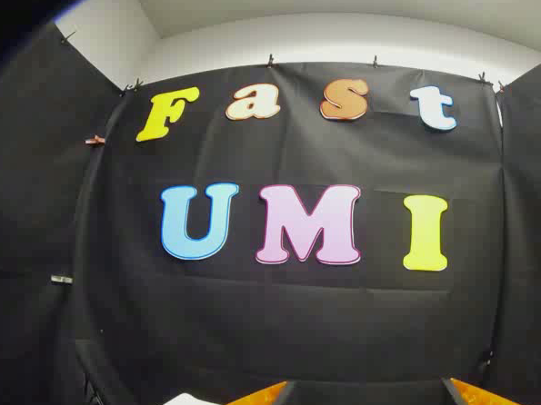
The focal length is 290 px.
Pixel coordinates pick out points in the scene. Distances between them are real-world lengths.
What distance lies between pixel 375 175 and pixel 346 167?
110mm

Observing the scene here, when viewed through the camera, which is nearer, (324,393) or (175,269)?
(324,393)

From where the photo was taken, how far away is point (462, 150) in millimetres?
962

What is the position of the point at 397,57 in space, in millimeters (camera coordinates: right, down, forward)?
(529, -870, 1201)

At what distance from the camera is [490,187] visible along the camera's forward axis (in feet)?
2.900

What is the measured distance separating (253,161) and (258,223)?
28.9 centimetres

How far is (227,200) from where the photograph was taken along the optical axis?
1115 mm

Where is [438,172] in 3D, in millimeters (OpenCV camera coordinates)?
(611, -154, 966)

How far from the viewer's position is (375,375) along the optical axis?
31.47 inches

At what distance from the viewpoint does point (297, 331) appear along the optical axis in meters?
0.911

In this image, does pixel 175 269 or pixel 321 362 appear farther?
pixel 175 269

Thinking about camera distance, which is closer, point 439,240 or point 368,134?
point 439,240

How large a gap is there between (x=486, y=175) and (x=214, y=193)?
106.1cm

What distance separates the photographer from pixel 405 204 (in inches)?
37.68

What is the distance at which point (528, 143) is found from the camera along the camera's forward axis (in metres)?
0.739

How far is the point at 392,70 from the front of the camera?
3.831 ft

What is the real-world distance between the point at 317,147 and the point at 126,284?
1.016m

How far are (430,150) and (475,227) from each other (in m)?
0.388

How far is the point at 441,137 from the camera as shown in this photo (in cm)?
100.2

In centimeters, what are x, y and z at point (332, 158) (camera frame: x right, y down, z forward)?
(22.3, -19.3, 108.2)

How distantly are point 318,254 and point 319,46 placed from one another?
1.212m
